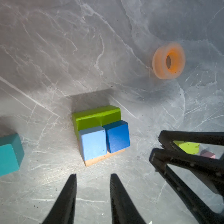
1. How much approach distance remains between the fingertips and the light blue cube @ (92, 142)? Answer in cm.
approx. 5.1 centimetres
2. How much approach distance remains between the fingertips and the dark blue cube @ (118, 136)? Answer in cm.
approx. 6.2 centimetres
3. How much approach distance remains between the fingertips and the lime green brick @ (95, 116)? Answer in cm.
approx. 7.4 centimetres
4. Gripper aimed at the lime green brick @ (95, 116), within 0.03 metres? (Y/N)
Y
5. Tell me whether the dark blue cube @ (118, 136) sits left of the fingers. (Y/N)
N
